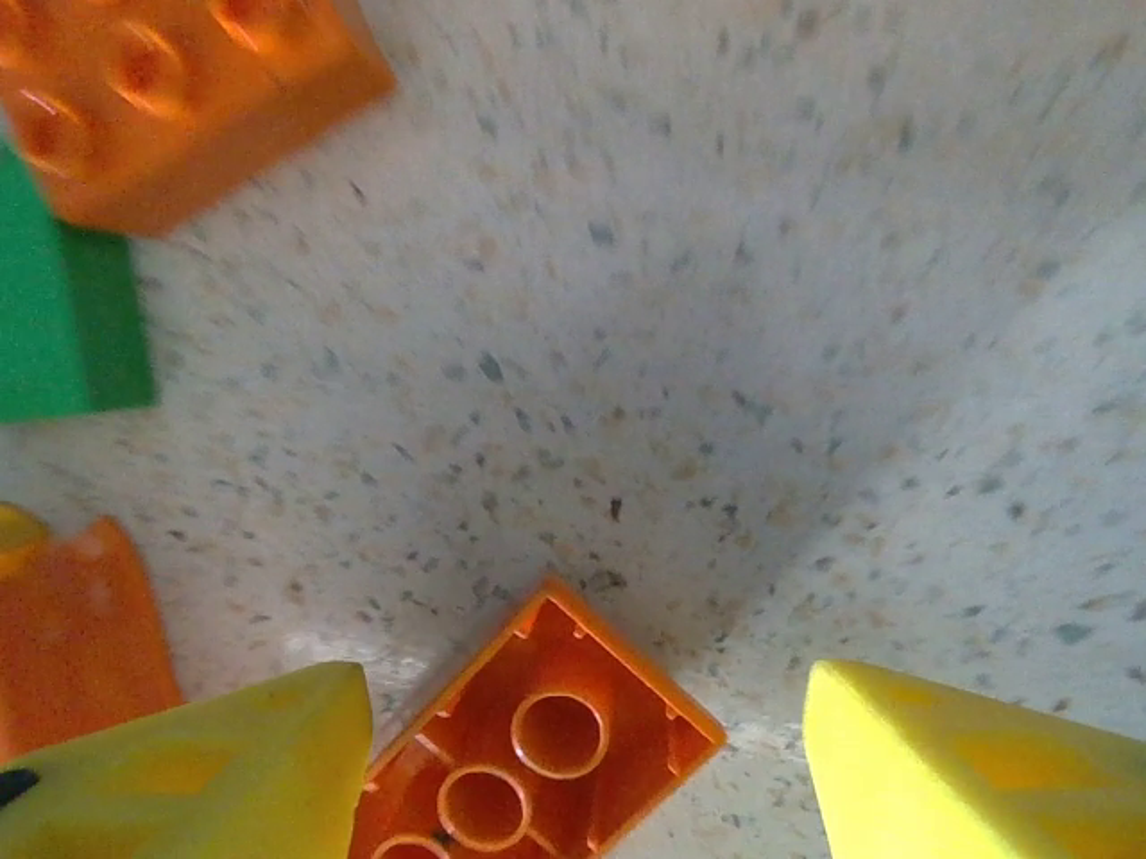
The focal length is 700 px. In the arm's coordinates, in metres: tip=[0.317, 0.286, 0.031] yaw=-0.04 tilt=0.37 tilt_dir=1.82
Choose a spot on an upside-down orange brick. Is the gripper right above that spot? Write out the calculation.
Upside-down orange brick: pixel (538, 752)
Spot straight below the gripper: (587, 692)
Error right in the image: about -0.006 m
Error up in the image: about -0.006 m
Image right, in the arm's axes = (cos(yaw), sin(yaw)) = (cos(-0.04), sin(-0.04)) = (0.999, -0.040)
Image up, in the arm's axes = (-sin(yaw), cos(yaw)) = (0.040, 0.999)
Move = error right * image right + error up * image up = -0.006 * (0.999, -0.040) + (-0.006) * (0.040, 0.999) = (-0.006, -0.006) m
Target = tip + move = (0.317, 0.286) + (-0.006, -0.006) = (0.311, 0.280) m
Length of the move = sqrt((-0.006)^2 + (-0.006)^2) = 0.008 m
Lined up (within 0.02 m)? 0.008 < 0.02, so yes
